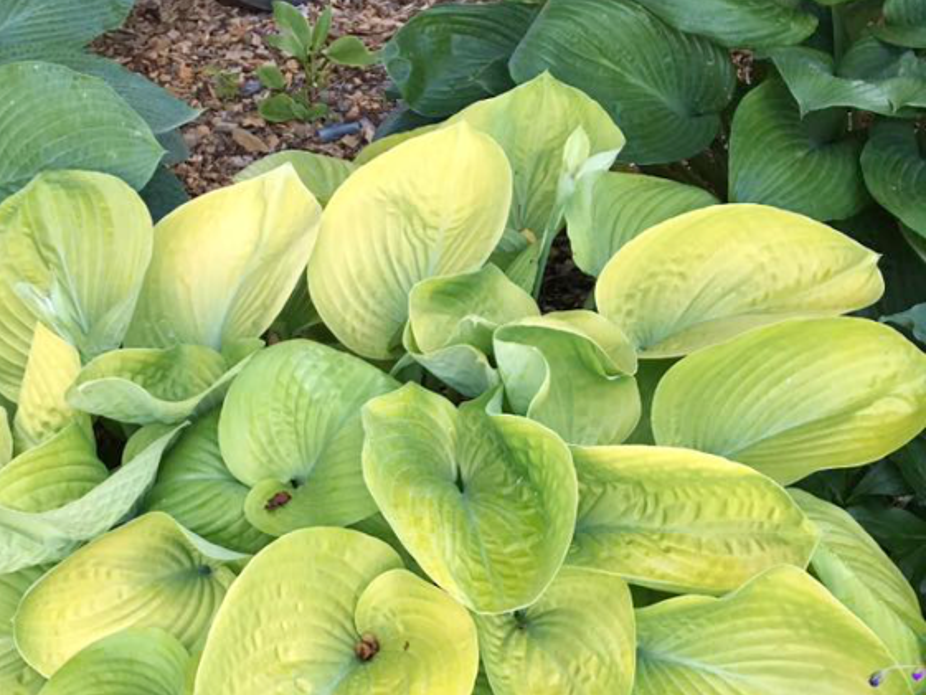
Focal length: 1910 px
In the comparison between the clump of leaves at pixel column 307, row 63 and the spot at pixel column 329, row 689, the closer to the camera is the spot at pixel column 329, row 689.
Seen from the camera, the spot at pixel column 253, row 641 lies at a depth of one hundred forty centimetres.
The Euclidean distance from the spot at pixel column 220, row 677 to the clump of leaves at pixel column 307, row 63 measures one hundred eighteen centimetres.
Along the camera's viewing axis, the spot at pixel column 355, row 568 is one hundred forty-five centimetres out.
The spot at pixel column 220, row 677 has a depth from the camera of one hundred thirty-eight centimetres.
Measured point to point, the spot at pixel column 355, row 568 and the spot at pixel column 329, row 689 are ten centimetres apart.
